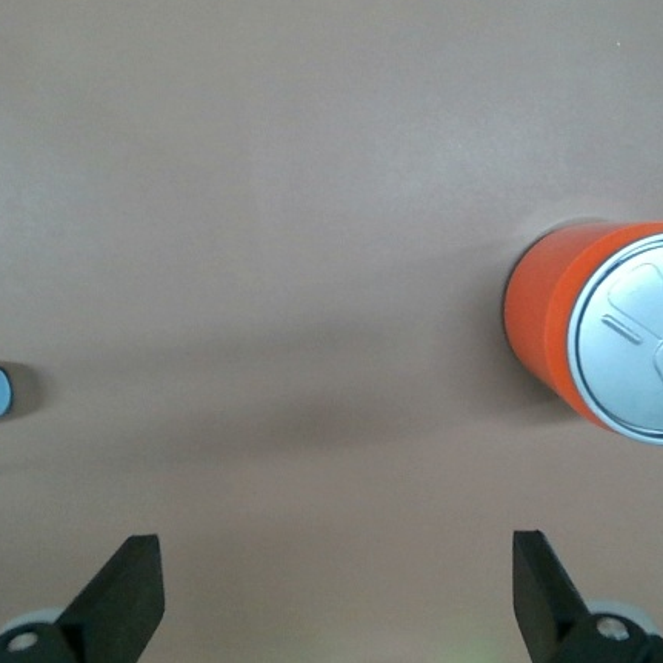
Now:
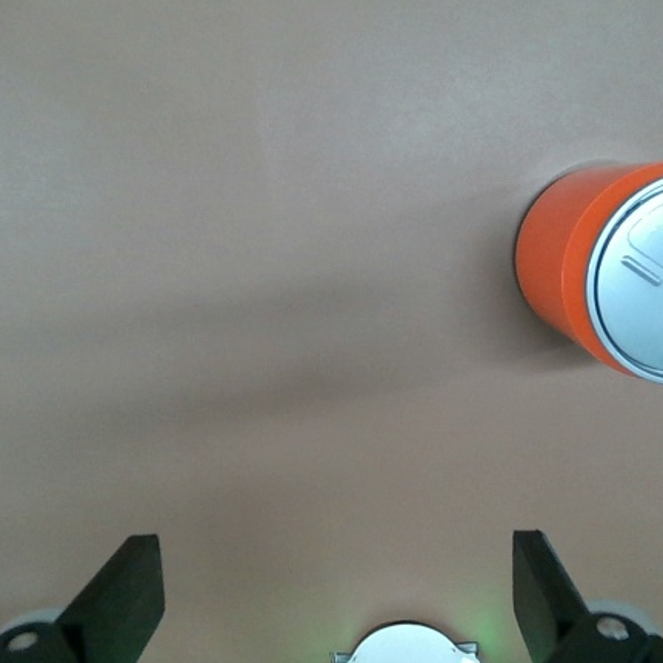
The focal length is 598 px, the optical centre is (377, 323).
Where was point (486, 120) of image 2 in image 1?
[475, 178]
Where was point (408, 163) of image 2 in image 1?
[399, 218]
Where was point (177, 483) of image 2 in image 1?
[162, 533]
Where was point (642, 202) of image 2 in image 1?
[623, 261]
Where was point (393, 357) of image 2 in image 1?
[382, 408]
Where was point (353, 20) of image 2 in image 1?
[346, 82]
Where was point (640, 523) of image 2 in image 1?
[633, 583]
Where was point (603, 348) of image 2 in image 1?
[584, 403]
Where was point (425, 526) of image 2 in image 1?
[413, 582]
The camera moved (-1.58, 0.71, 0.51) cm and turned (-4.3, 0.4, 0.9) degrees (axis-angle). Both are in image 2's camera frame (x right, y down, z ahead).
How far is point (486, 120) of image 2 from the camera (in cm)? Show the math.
Same point in image 1: (475, 178)
Lens distortion: small
Without the rotation = (475, 178) rotated by (4.3, -0.4, -0.9) degrees = (470, 128)
Parallax in x = 470 - 486 = -16 px
Pixels from centre = 470 - 377 = 93 px
Depth = (focal length * move right - pixels from centre * move ahead) / parallax = (598 * (-1.58) - 93 * 0.51) / (-16) = (-944.84 - 47.43) / (-16) = -992.27 / (-16) = 62.0 cm
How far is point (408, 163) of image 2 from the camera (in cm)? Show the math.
Same point in image 1: (399, 218)
Lens distortion: small
Without the rotation = (399, 218) rotated by (4.3, -0.4, -0.9) degrees = (393, 171)
Parallax in x = 393 - 408 = -15 px
Pixels from centre = 393 - 377 = 16 px
Depth = (focal length * move right - pixels from centre * move ahead) / parallax = (598 * (-1.58) - 16 * 0.51) / (-15) = (-944.84 - 8.16) / (-15) = -953 / (-15) = 63.5 cm
